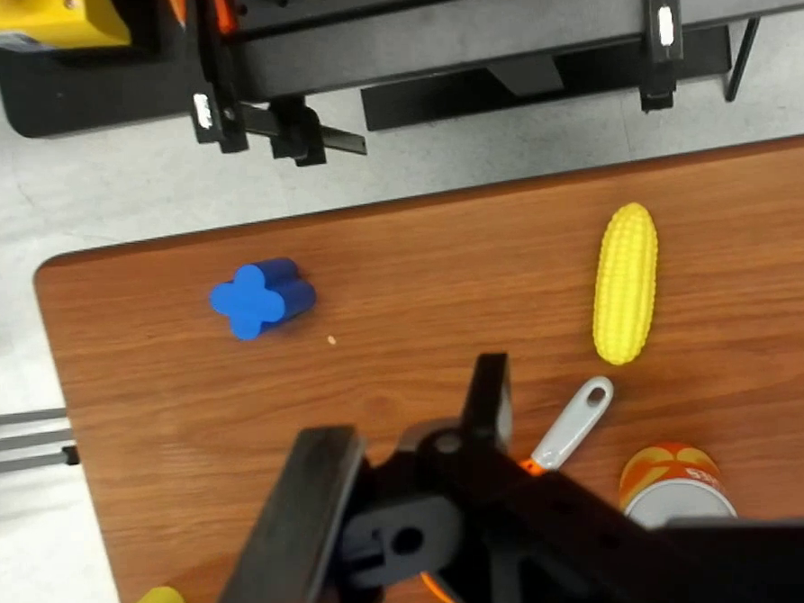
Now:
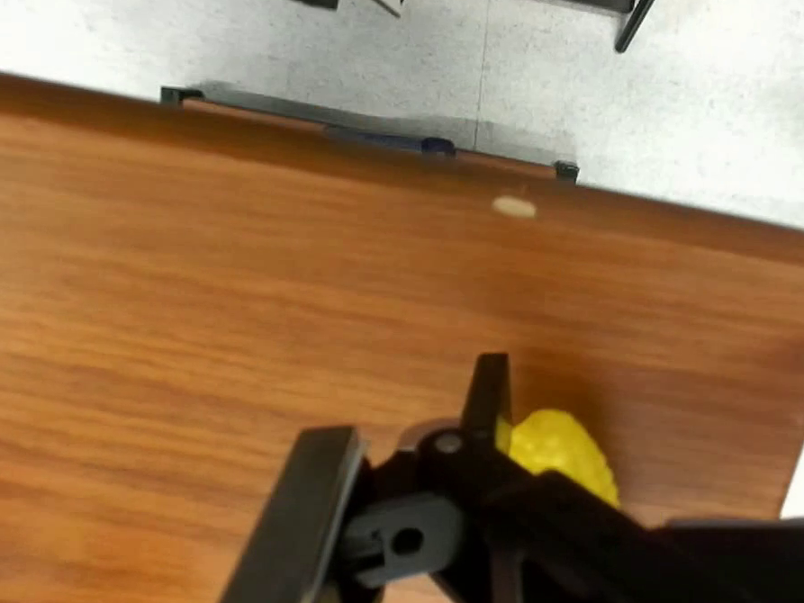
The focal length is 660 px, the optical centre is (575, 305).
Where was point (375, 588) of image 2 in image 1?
on the gripper
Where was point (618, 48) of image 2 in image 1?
[729, 98]
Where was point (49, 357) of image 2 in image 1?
[666, 271]
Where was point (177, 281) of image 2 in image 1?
[714, 217]
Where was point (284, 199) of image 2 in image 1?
[753, 166]
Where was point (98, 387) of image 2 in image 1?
[687, 278]
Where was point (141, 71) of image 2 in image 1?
hidden
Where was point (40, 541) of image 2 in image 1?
[671, 365]
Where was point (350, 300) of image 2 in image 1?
[789, 201]
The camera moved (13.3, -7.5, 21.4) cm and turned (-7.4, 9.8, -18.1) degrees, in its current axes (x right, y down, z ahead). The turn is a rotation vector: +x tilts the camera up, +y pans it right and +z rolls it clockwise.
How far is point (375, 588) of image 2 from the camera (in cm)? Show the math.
Match in image 1: it moves with the camera, so can't triangulate
Estimated depth ≈ 11.4 cm
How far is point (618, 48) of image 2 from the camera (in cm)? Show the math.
Match in image 1: (729, 98)
Lens distortion: small
With the camera's turn undone = (729, 98) rotated by (7.4, -9.8, 18.1) degrees = (690, 52)
Disparity in x = 690 − 618 = 72 px
Pixels from centre = 690 − 575 = 115 px
Depth = (focal length × move right − pixels from centre × move ahead) / disparity = (660 × 13.3 − 115 × 21.4) / 72 = (8778 − 2461) / 72 = 6317 / 72 = 87.7 cm
